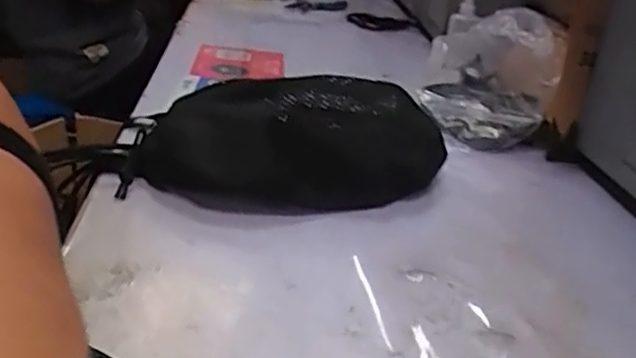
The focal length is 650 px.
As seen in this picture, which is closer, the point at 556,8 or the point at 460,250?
the point at 460,250

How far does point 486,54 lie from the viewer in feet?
2.509

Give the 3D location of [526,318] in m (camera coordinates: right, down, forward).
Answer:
(0.135, 0.091, 0.424)

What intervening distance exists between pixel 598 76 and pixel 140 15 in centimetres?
119.5

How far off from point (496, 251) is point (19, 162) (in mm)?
345

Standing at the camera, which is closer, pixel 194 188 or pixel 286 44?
pixel 194 188

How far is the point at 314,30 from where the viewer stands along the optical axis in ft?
4.089

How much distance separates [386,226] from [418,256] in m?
0.054

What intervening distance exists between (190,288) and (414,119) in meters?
0.297

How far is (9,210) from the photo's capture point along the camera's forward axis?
257 mm

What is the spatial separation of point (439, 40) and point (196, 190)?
0.545 meters

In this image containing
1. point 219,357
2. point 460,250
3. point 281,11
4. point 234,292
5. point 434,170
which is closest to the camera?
point 219,357

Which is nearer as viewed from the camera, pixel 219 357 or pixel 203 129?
pixel 219 357

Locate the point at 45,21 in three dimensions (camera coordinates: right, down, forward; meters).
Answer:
(-0.625, -0.361, 1.496)

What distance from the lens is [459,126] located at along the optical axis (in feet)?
2.290

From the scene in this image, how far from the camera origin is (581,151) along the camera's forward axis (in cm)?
66.7

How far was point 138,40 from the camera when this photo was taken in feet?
5.224

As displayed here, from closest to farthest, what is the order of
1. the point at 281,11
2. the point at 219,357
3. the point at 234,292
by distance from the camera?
the point at 219,357 < the point at 234,292 < the point at 281,11

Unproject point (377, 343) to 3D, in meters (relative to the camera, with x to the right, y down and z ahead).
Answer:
(0.035, 0.098, 0.390)

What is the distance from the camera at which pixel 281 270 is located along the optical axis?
44.9 cm

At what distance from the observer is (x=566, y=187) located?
0.658 metres

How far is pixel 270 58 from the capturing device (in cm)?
92.9

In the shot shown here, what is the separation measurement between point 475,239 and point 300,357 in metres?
0.200
